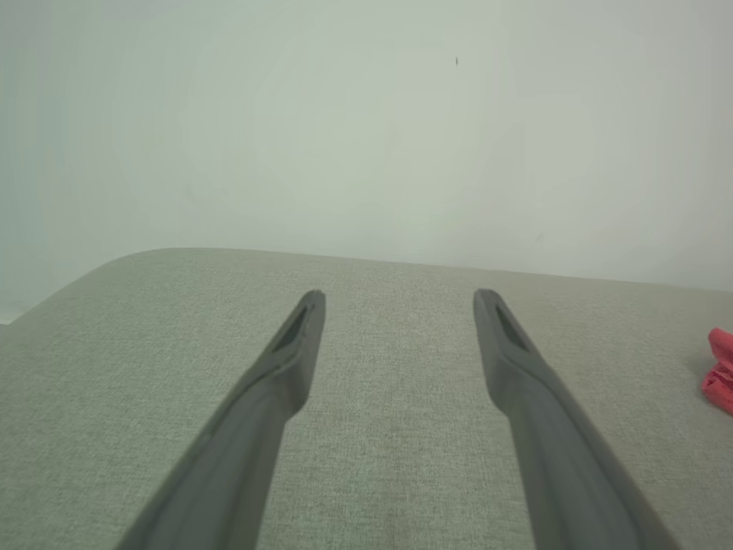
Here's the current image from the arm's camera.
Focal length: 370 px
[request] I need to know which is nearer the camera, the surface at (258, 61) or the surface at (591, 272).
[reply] the surface at (258, 61)
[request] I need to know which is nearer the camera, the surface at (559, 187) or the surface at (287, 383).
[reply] the surface at (287, 383)
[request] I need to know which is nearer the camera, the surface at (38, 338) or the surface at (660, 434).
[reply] the surface at (660, 434)
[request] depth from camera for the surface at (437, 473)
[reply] 0.202 meters
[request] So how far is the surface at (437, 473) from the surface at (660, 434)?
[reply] 0.161 meters
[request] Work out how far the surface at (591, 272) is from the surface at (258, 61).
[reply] 0.635 meters
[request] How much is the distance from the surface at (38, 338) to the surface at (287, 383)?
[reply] 0.346 meters
